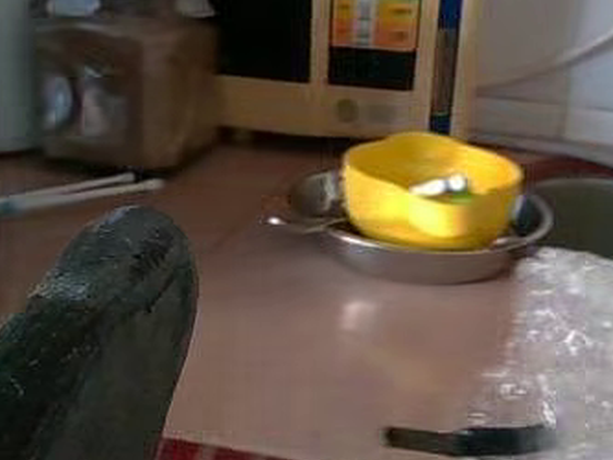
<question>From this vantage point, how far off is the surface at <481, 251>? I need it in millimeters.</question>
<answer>409 millimeters</answer>
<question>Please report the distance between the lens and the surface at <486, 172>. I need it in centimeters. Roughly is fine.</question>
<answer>47 centimeters</answer>
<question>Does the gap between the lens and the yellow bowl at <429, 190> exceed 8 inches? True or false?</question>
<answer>true</answer>
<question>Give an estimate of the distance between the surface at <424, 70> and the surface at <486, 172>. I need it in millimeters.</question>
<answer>158 millimeters</answer>
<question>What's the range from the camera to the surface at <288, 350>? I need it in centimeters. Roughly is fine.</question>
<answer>36 centimeters</answer>
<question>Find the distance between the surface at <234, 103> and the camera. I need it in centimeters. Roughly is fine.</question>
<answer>64 centimeters</answer>
